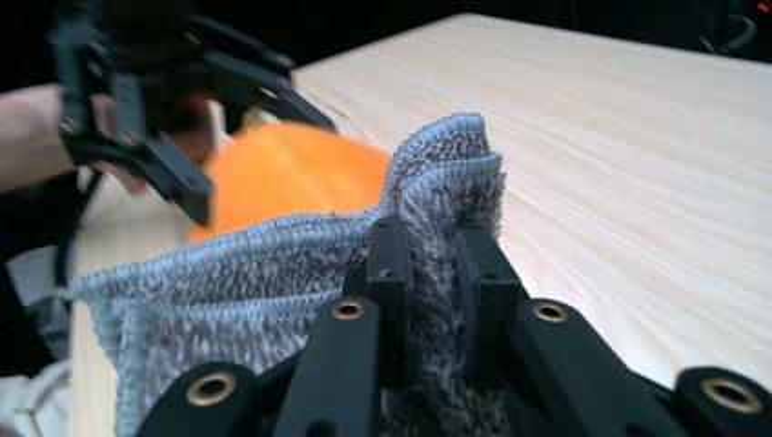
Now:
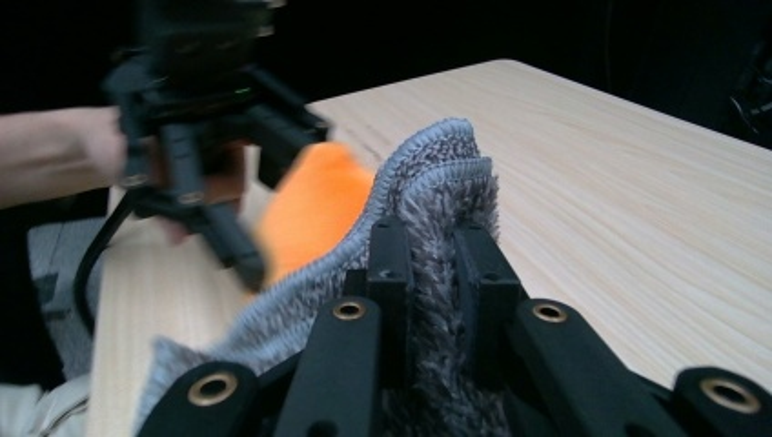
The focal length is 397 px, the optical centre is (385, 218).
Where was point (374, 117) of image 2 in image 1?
[340, 83]
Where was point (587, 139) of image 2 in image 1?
[552, 74]
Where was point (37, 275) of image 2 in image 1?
[31, 300]
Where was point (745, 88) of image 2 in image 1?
[715, 27]
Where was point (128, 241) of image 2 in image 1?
[102, 221]
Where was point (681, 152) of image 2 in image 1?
[646, 73]
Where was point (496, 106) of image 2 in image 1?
[461, 58]
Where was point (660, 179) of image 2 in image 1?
[626, 100]
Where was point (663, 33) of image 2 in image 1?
out of view
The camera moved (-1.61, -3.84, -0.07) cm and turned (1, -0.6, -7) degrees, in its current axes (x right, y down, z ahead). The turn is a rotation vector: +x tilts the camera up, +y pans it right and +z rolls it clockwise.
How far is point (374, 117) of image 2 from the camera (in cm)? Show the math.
Match in image 1: (340, 83)
Lens distortion: small
With the camera's turn undone = (340, 83) rotated by (-1, 0.6, 7) degrees = (361, 87)
Parallax in y = 87 - 117 = -30 px
Pixels from centre = 87 - 218 = -131 px
Depth = (focal length * move down - pixels from centre * move ahead) / parallax = (397 * (-3.84) - (-131) * (-0.07)) / (-30) = (-1524.48 - 9.17) / (-30) = -1533.65 / (-30) = 51.1 cm
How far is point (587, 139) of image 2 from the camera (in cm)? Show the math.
Match in image 1: (552, 74)
Lens distortion: small
With the camera's turn undone = (552, 74) rotated by (-1, 0.6, 7) degrees = (572, 103)
Parallax in y = 103 - 139 = -36 px
Pixels from centre = 103 - 218 = -115 px
Depth = (focal length * move down - pixels from centre * move ahead) / parallax = (397 * (-3.84) - (-115) * (-0.07)) / (-36) = (-1524.48 - 8.05) / (-36) = -1532.53 / (-36) = 42.6 cm
